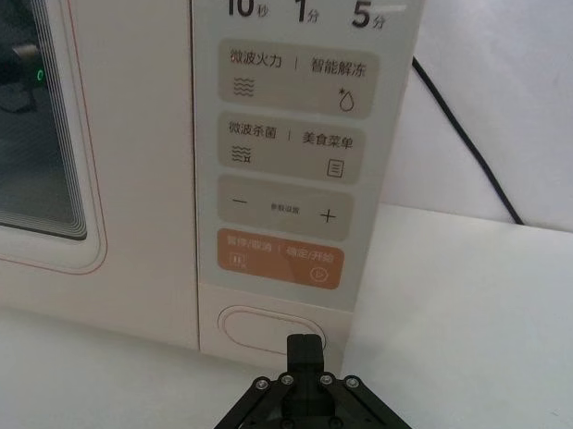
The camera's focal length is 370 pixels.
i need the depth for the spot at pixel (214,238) 175 mm
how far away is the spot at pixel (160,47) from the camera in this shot 141 mm
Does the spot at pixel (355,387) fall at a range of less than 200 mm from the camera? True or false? true
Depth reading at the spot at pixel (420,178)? 402 mm
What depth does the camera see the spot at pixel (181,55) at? 141 mm
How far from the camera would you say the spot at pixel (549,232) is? 395 mm
